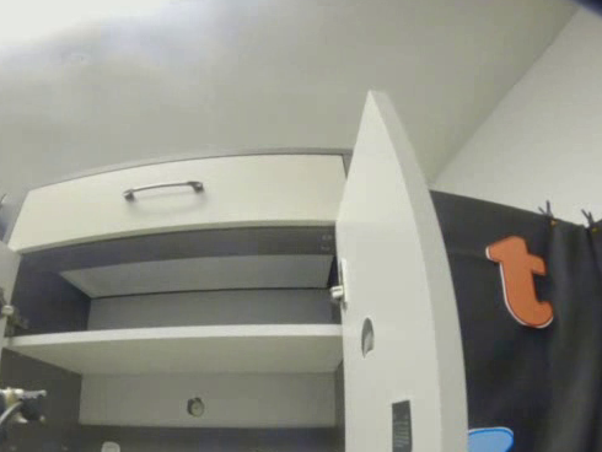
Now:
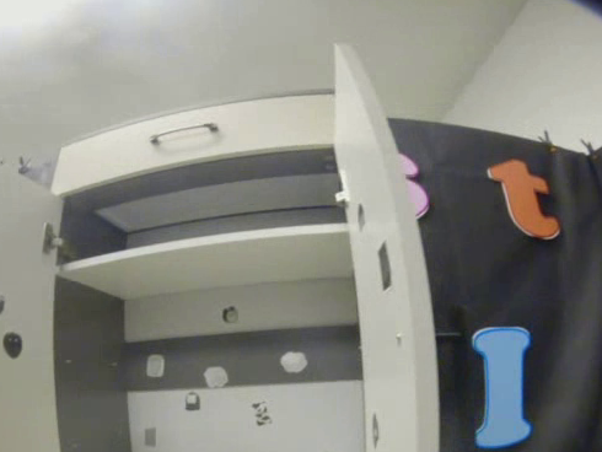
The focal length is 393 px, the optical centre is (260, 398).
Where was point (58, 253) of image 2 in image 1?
[7, 323]
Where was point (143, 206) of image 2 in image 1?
[111, 273]
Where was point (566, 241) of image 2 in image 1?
[559, 328]
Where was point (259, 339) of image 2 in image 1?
[226, 437]
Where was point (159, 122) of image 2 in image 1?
[137, 173]
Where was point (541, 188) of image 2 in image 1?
[538, 269]
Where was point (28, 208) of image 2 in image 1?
out of view
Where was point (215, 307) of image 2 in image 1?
[180, 397]
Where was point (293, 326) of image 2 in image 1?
[263, 425]
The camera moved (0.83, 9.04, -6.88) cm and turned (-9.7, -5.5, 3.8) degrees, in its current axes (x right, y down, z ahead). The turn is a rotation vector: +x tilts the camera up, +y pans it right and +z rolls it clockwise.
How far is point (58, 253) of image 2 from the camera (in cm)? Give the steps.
Match in image 1: (7, 323)
Lens distortion: too large to triangulate
Estimated depth ≈ 54.7 cm
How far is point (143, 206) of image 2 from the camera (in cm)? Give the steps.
Match in image 1: (111, 273)
Lens distortion: too large to triangulate
Estimated depth ≈ 66.5 cm
